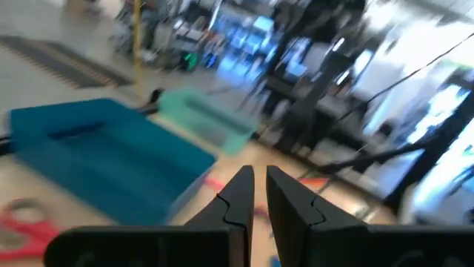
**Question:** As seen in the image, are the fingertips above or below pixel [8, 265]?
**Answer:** Above.

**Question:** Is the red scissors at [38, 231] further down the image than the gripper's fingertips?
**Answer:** Yes.

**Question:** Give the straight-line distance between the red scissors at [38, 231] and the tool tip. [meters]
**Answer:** 0.284 meters.

